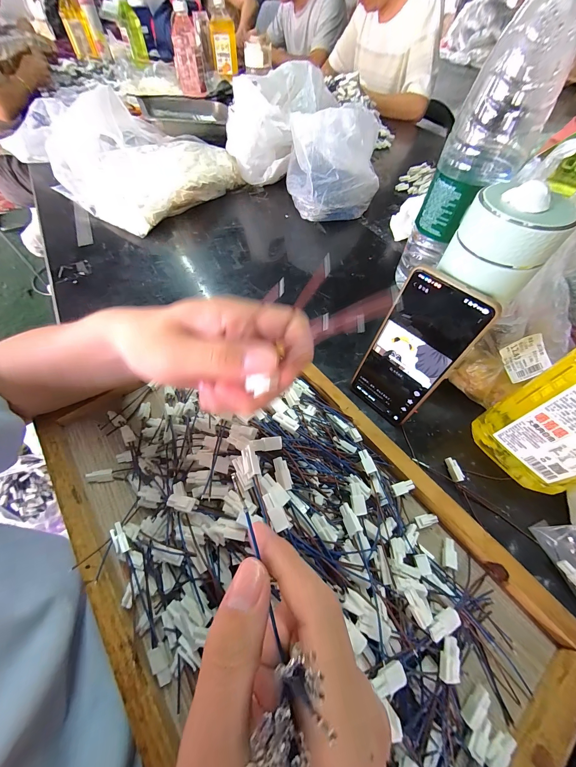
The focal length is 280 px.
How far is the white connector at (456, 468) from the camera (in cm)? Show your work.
Edge pixels: (449, 457), (460, 482)
Actual size ≈ 3.1 cm
Apparent size = √((460 - 449)² + (482 - 457)²) = 27 px
Distance = focal length · actual size / apparent size = 280 · 3.1 / 27 = 32.1 cm
